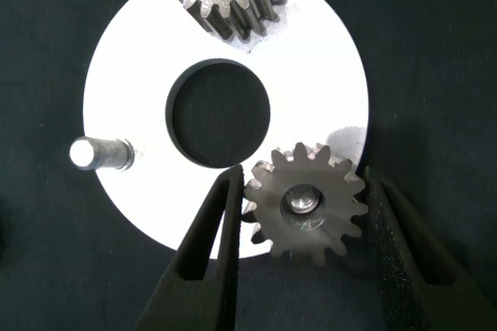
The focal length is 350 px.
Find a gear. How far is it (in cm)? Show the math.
Position in the image: (302, 205)
Edge pixels: (294, 258), (317, 145)
Size in pixels = sqrt((317 - 294)^2 + (258 - 145)^2) = 115 px
Physical size ≈ 3.8 cm
Depth = focal length * physical size / size in pixels = 350 * 3.8 / 115 = 11.6 cm
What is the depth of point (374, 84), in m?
0.156
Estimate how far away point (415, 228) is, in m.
0.095
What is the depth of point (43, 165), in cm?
18.2
